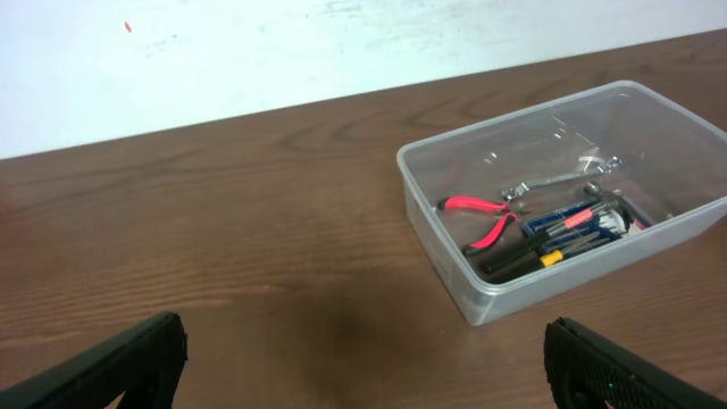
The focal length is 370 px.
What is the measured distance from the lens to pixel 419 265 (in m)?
0.410

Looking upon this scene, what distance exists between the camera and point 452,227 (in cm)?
43.8

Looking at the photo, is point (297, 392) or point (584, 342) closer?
point (584, 342)

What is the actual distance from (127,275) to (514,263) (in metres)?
0.441

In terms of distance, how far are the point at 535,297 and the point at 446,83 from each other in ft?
1.364

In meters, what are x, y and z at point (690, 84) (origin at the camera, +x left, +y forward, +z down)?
(-0.514, 0.580, -0.193)

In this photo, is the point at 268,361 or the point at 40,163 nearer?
the point at 268,361

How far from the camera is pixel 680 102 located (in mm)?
553

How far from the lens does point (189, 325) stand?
38.4cm

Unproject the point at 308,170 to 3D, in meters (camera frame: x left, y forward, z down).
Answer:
(0.082, 0.521, -0.050)

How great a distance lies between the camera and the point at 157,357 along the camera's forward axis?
8.4 cm

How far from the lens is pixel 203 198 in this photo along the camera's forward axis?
50.5 centimetres

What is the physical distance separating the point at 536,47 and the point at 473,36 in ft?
0.410

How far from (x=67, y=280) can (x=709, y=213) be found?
0.683 metres

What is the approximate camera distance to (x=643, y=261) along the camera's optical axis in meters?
0.390

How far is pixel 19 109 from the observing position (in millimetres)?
548

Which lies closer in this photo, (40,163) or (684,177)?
(684,177)
